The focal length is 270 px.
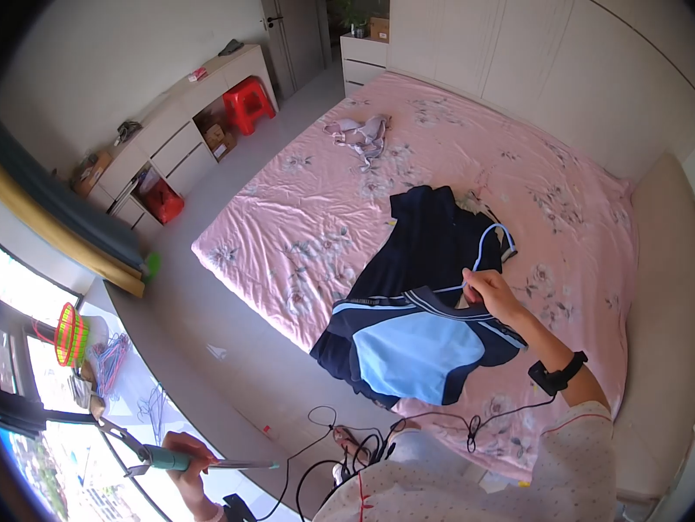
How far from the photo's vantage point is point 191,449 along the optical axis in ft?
0.794

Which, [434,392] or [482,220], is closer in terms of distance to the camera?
[434,392]

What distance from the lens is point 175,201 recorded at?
1754mm

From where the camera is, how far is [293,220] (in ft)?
3.762

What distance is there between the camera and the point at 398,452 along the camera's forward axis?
0.558 m

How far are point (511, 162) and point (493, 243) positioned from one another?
0.604m

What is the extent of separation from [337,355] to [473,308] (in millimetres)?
623

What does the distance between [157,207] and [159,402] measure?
1.443m

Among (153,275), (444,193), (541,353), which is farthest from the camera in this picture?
(153,275)

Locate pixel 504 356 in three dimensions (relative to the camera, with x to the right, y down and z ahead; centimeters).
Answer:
(33.9, 21.2, 48.6)

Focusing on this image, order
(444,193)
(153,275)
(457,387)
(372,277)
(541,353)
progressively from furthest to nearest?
(153,275) > (444,193) > (372,277) > (457,387) > (541,353)

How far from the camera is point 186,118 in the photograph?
59.24 inches

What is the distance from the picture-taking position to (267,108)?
2.081 m

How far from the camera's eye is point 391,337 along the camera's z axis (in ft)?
1.601

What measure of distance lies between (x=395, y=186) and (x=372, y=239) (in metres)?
0.296

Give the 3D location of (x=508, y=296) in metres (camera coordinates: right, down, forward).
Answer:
(0.232, 0.053, 0.336)

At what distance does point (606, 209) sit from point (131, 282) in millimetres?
3014

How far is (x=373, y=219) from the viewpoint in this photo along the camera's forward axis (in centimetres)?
110.1

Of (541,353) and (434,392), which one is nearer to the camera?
(541,353)

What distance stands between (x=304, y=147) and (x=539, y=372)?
1376 millimetres

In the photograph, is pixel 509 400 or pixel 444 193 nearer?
pixel 509 400

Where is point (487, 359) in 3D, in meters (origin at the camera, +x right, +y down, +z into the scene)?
(0.308, 0.221, 0.507)

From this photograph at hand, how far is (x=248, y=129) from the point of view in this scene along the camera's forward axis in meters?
2.078
